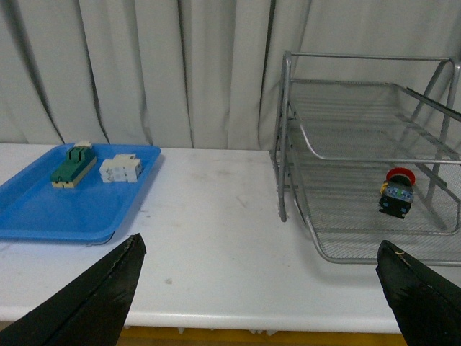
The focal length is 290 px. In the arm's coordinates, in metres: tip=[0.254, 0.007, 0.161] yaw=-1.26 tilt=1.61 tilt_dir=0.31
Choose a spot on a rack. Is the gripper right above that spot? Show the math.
Rack: at (286, 130)
Spot straight below the gripper: below the image
Offset right in the image ≈ 0.095 m
Offset up in the image ≈ 0.411 m
Image right, in the arm's axes = (cos(yaw), sin(yaw)) = (cos(-1.26), sin(-1.26)) = (0.306, -0.952)
Image up, in the arm's axes = (-sin(yaw), cos(yaw)) = (0.952, 0.306)
Move = offset right · image right + offset up · image up = 0.095 · (0.306, -0.952) + 0.411 · (0.952, 0.306) = (0.420, 0.035) m
Goal = tip + move = (0.254, 0.007) + (0.420, 0.035) = (0.674, 0.042) m
Length of the move = √(0.420² + 0.035²) = 0.421 m
Lined up (within 0.02 m)? 0.421 ≥ 0.02, so no
